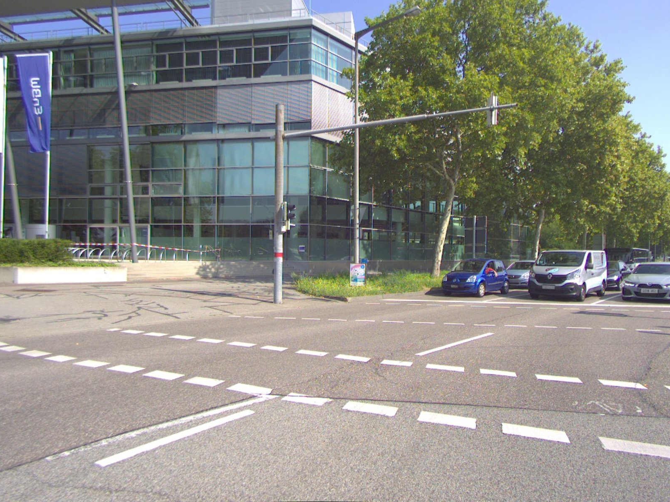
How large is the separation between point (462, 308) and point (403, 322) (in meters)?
3.36

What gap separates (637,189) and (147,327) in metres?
45.5

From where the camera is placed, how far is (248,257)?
29.1 meters

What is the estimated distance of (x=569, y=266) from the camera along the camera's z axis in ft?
51.4

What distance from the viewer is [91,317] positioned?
950 cm

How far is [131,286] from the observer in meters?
15.5

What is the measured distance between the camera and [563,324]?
9455 millimetres

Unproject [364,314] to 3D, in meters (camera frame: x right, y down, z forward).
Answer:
(0.76, 1.61, 10.83)

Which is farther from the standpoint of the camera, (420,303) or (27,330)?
(420,303)

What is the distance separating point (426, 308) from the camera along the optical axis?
12099 mm

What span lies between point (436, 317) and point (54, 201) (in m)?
40.6

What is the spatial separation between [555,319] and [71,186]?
33533 mm

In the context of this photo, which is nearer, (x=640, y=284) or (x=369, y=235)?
(x=640, y=284)

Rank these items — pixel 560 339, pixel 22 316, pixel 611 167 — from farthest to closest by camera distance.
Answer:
pixel 611 167, pixel 22 316, pixel 560 339

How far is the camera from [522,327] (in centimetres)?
917

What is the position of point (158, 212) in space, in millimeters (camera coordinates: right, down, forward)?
(-20196, -4215, 46479)

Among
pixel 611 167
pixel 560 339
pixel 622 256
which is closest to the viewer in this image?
pixel 560 339

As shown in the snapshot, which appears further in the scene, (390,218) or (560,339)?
(390,218)

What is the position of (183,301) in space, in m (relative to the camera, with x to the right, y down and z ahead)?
(-4.61, 1.47, 12.37)

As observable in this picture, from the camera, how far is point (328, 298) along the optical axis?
1447 centimetres

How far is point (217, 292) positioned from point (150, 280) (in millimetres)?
5772

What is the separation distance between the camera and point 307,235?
2850 cm

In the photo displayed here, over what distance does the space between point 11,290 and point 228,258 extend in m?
14.8
